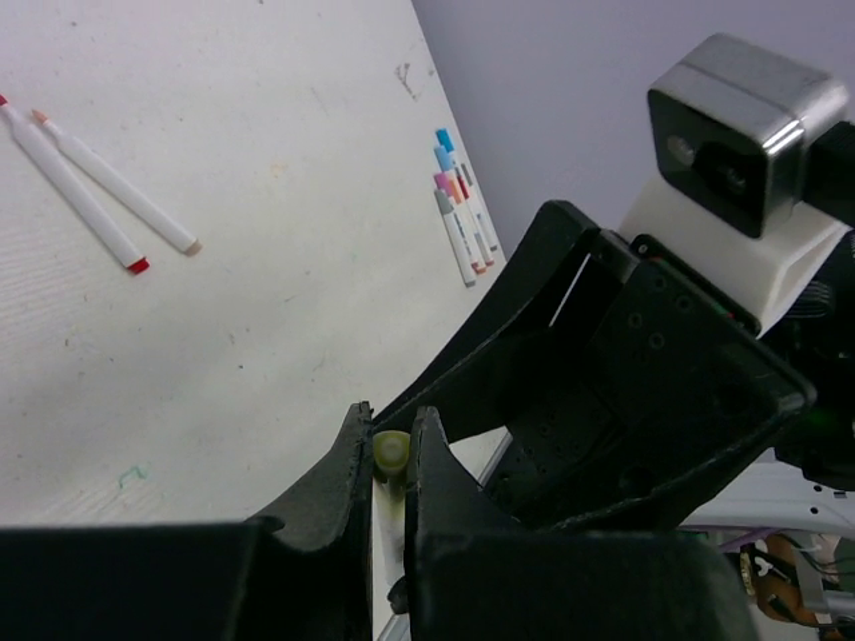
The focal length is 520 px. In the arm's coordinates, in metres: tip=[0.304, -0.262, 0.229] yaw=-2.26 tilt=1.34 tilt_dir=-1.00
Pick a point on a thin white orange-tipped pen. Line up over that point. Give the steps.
Thin white orange-tipped pen: at (70, 146)
Going straight down, the gripper lands at: (89, 455)
Error right in the image ~ -0.047 m
Error up in the image ~ 0.165 m
Image right, in the arm's axes = (cos(yaw), sin(yaw)) = (cos(-2.26), sin(-2.26)) = (-0.636, -0.772)
Image up, in the arm's axes = (-sin(yaw), cos(yaw)) = (0.772, -0.636)
Move = error right * image right + error up * image up = -0.047 * (-0.636, -0.772) + 0.165 * (0.772, -0.636) = (0.157, -0.069) m
Goal = tip + move = (0.304, -0.262) + (0.157, -0.069) = (0.461, -0.331) m
Distance to move = sqrt(0.157**2 + (-0.069)**2) = 0.171 m
Lined up before moving (within 0.02 m)? 0.171 >= 0.02, so no
